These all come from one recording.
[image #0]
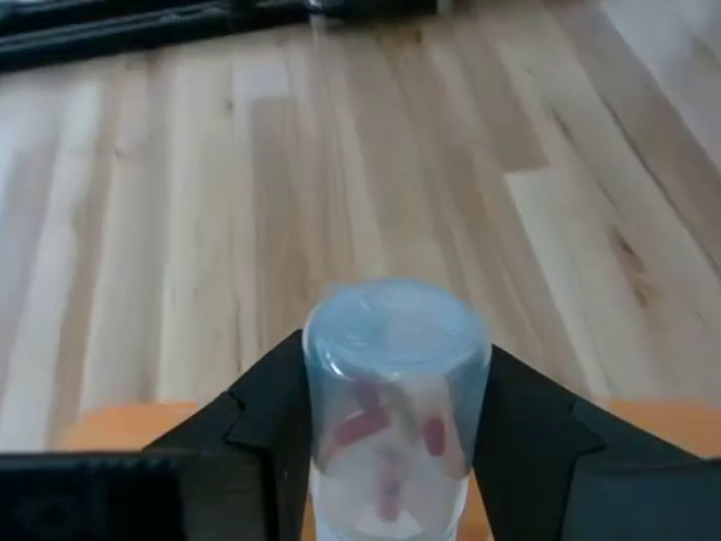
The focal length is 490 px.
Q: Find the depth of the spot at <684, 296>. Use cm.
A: about 27.4 cm
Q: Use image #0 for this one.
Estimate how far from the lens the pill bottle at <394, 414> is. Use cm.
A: about 7.9 cm
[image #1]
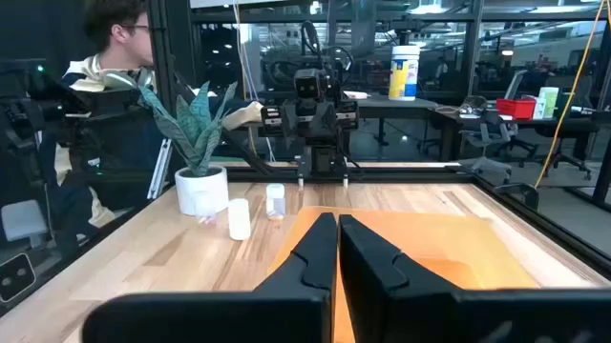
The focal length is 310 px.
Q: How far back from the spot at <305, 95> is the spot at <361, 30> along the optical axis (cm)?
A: about 79.3 cm
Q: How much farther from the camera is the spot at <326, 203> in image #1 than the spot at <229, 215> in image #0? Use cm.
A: 31.9 cm
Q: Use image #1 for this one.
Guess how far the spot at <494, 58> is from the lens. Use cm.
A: about 344.9 cm
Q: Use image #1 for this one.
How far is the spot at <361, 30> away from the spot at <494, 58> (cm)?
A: about 284.5 cm
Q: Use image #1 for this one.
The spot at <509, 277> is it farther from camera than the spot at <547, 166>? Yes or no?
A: no
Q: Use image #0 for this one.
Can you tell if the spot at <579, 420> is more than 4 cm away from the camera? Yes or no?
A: yes
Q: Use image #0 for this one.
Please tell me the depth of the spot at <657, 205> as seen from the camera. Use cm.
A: about 30.5 cm
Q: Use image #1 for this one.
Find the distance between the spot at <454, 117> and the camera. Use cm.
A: about 255.9 cm
